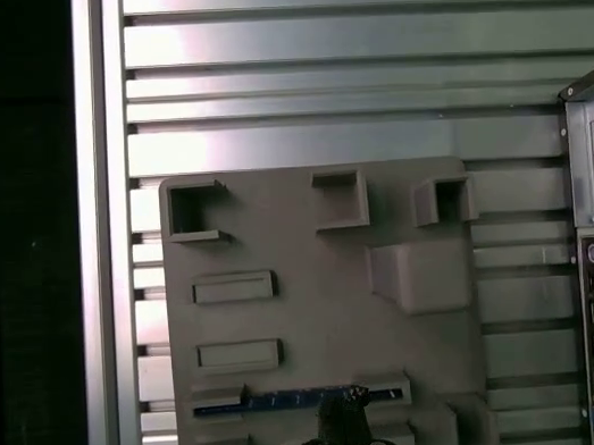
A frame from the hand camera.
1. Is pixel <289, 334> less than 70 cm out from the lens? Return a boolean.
true
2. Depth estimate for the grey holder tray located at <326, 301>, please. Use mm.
It's about 311 mm away.
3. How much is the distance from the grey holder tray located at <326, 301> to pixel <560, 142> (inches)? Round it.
That's roughly 8 in.
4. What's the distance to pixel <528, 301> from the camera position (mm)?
318 mm.
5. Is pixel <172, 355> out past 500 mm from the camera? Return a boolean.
false
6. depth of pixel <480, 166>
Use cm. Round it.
It's roughly 33 cm from the lens.
